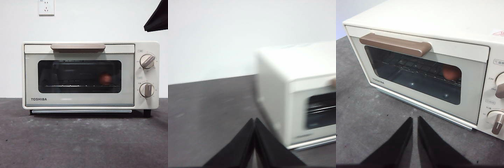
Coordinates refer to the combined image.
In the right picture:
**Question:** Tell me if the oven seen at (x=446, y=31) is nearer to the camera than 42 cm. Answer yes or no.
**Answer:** Yes

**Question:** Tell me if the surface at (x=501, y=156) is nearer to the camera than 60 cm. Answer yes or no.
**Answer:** Yes

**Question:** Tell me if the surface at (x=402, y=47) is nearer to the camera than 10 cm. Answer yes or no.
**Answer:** No

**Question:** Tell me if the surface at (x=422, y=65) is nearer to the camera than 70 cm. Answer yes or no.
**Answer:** Yes

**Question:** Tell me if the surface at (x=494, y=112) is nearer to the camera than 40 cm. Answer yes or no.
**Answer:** Yes

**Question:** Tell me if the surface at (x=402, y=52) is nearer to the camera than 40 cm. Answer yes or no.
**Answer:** Yes

